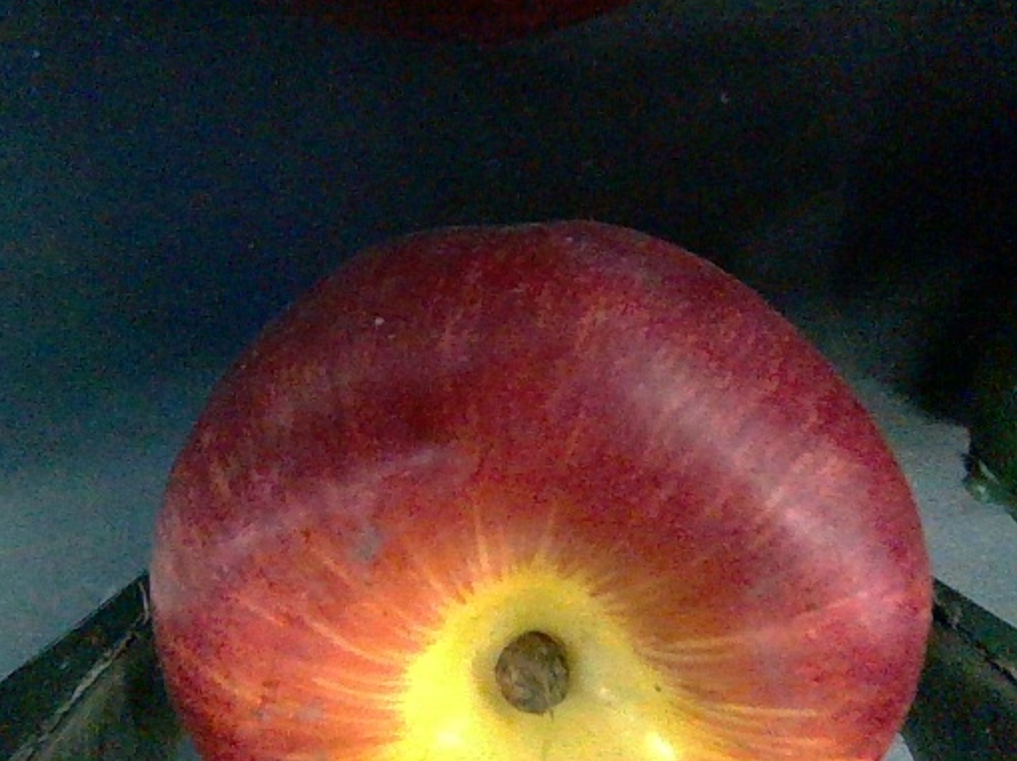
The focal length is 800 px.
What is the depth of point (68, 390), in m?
0.127
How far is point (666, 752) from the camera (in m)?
0.068
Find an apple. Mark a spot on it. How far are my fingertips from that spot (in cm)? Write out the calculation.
Where the fingertips would meet: pixel (532, 577), depth ~ 10.0 cm
Apple: pixel (538, 568), depth ~ 6.6 cm
Ahead = object depth - fingertip depth = 6.6 - 10.0 = -3.4 cm
Right of the fingertips ~ -0.2 cm
Down from the fingertips ~ -0.8 cm
Total distance = sqrt(ahead**2 + right**2 + down**2) = sqrt((-3.4)**2 + (-0.2)**2 + (-0.8)**2) = 3.5 cm
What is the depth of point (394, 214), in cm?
11.8
